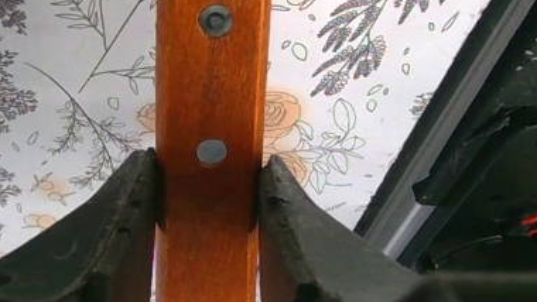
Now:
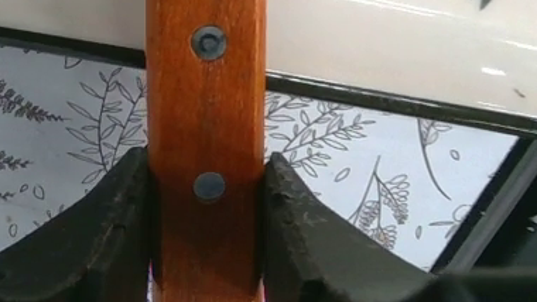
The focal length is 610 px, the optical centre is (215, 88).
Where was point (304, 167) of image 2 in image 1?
out of view
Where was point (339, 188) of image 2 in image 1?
out of view
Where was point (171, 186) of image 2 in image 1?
moved
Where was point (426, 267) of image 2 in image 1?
out of view
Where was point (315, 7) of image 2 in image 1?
out of view
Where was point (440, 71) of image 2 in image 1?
out of view
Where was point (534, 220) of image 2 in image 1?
out of view
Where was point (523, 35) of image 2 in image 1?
out of view
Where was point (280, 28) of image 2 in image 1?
out of view
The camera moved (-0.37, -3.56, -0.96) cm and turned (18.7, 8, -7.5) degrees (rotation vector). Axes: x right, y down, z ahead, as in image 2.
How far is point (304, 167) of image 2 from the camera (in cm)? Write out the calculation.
Same point in image 1: out of view, so can't triangulate
Depth ~ 17.8 cm
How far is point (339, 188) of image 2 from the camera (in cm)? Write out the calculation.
Same point in image 1: out of view, so can't triangulate
Depth ~ 18.2 cm
